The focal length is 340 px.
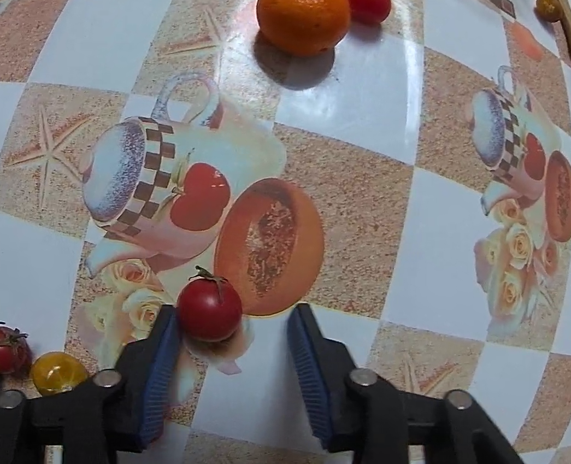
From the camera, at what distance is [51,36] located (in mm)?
121

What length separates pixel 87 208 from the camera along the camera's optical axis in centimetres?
12.2

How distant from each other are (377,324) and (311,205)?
5.6 cm

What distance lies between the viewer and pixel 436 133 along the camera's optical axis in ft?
0.459

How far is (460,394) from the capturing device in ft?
0.237

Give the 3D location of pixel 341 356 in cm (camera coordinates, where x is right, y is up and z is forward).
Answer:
(1.7, -3.6, 9.2)

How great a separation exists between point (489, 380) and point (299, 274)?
0.119m

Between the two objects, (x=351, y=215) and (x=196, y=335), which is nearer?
(x=196, y=335)

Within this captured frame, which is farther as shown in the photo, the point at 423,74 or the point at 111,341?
the point at 423,74

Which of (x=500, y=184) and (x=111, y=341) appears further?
(x=500, y=184)

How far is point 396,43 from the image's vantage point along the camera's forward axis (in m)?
0.141

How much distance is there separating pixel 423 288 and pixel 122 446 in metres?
0.125

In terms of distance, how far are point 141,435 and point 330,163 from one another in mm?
115

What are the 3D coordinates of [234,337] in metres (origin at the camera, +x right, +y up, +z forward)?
(-0.019, -0.041, 0.126)

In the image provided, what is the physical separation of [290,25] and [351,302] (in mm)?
110

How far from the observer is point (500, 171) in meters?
0.144

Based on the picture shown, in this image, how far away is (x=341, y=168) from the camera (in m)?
0.134

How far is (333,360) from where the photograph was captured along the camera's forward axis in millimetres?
90

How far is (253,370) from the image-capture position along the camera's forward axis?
126 mm

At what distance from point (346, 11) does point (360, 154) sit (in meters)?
0.060

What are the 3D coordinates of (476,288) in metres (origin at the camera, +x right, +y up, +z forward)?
(0.091, -0.026, 0.139)
